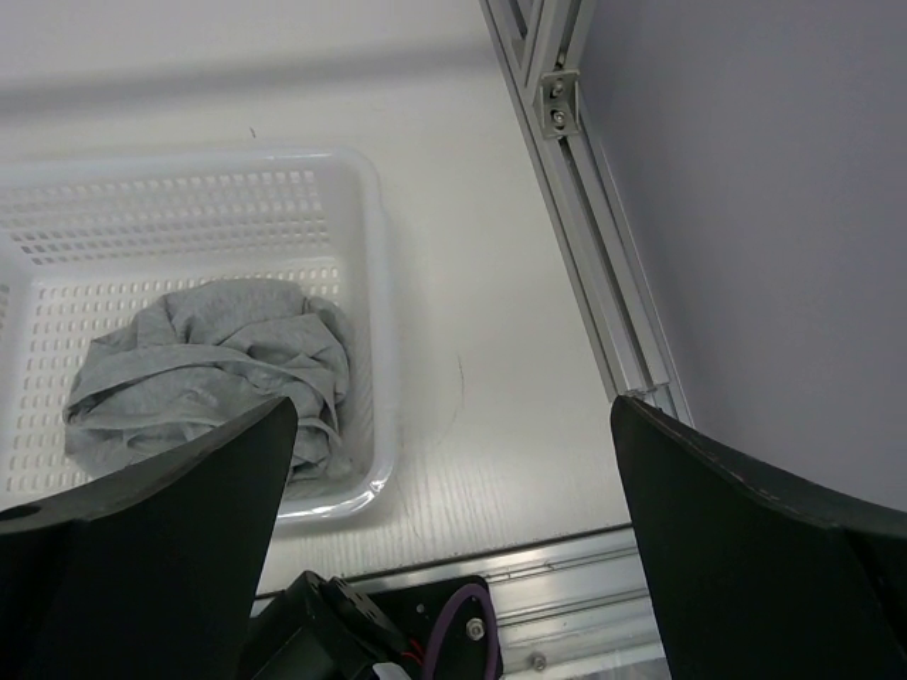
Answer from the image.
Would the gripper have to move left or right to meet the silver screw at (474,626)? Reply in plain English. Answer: Right, as far as I can tell.
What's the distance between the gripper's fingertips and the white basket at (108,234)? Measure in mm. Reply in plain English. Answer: roughly 420 mm
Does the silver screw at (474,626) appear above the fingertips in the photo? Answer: No.
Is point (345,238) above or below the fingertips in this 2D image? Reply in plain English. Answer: In the 2D image, point (345,238) is above the fingertips.
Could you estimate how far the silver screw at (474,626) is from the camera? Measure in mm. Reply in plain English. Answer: About 389 mm.
